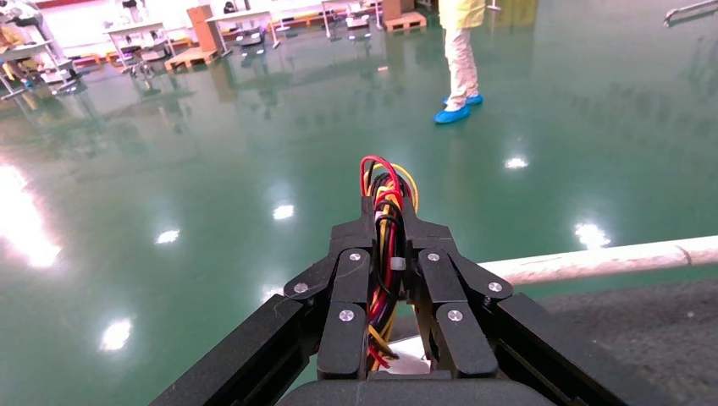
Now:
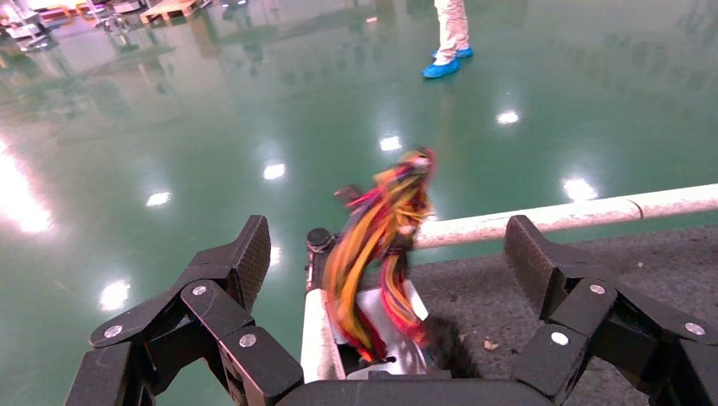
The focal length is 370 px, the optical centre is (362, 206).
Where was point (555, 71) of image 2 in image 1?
[563, 118]
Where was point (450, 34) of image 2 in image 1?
[460, 82]
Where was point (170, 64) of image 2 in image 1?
[189, 107]
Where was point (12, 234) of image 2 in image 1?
[22, 269]
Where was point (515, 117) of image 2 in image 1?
[526, 162]
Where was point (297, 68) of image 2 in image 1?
[310, 113]
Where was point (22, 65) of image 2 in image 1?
[51, 107]
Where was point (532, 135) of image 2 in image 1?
[543, 180]
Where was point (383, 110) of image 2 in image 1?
[394, 153]
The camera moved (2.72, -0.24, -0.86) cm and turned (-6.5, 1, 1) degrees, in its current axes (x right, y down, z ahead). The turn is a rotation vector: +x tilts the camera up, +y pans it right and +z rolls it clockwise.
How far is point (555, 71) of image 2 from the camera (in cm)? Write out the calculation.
Same point in image 1: (563, 118)
Lens distortion: small
With the camera's turn undone = (563, 118) rotated by (6.5, -1, -1) degrees = (560, 70)
Shift in x = 560 - 555 = 5 px, too small to triangulate
Depth by eye ≈ 263.4 cm
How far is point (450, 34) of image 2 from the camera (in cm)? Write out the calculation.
Same point in image 1: (460, 82)
Lens distortion: small
With the camera's turn undone = (460, 82) rotated by (6.5, -1, -1) degrees = (455, 32)
Shift in x = 455 - 450 = 5 px, too small to triangulate
Depth by eye ≈ 272.9 cm
